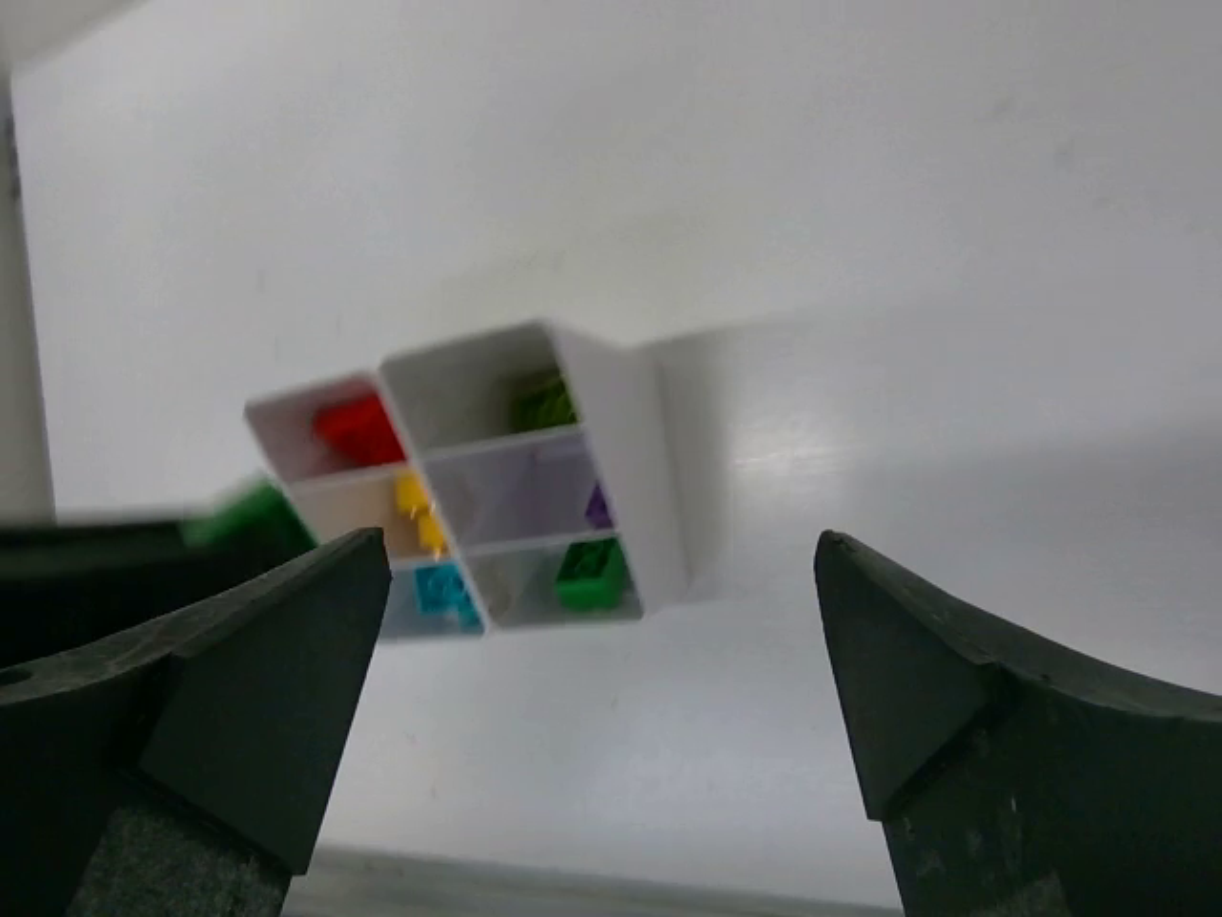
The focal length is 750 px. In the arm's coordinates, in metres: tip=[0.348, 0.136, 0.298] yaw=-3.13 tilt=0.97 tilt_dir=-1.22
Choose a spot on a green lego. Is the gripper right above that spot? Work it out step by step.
Green lego: at (592, 574)
Where the gripper would land: (849, 498)
Offset right in the image ~ -0.133 m
Offset up in the image ~ -0.043 m
Image right, in the arm's axes = (cos(yaw), sin(yaw)) = (cos(-3.13), sin(-3.13)) = (-1.000, -0.012)
Image up, in the arm's axes = (-sin(yaw), cos(yaw)) = (0.012, -1.000)
Move = offset right * image right + offset up * image up = -0.133 * (-1.000, -0.012) + (-0.043) * (0.012, -1.000) = (0.132, 0.045) m
Target = tip + move = (0.348, 0.136) + (0.132, 0.045) = (0.480, 0.181) m
Length of the move = sqrt(0.132**2 + 0.045**2) = 0.139 m
Lined up (within 0.02 m)? 0.139 >= 0.02, so no
